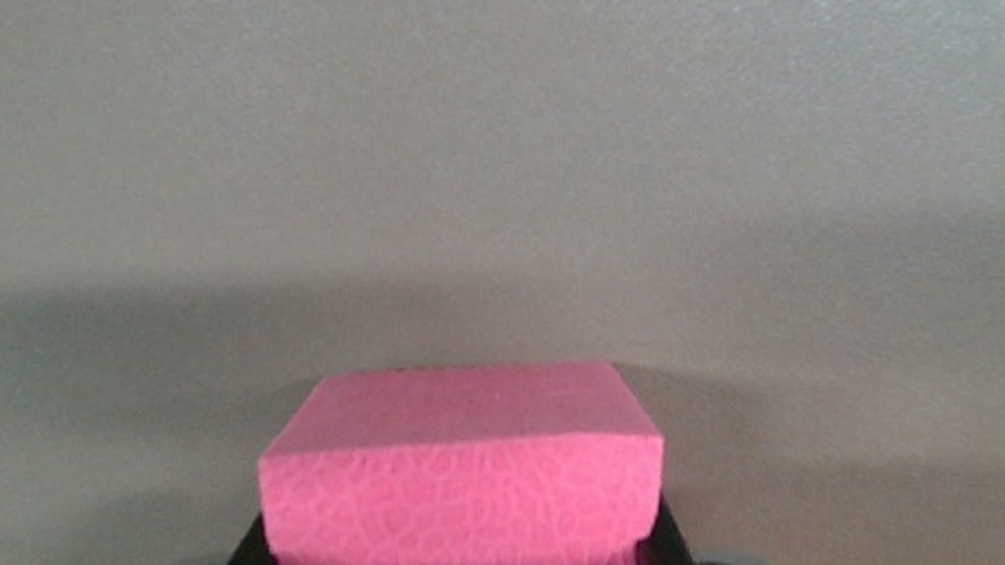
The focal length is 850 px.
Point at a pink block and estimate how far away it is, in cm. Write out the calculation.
Location: (458, 513)
Edges: (268, 536), (642, 536)
Size in pixels = 642 - 268 = 374 px
Real size ≈ 5.6 cm
Distance from the camera = focal length * real size / size in pixels = 850 * 5.6 / 374 = 12.7 cm
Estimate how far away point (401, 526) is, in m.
0.123
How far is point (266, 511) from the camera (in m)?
0.123
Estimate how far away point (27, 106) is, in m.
0.185
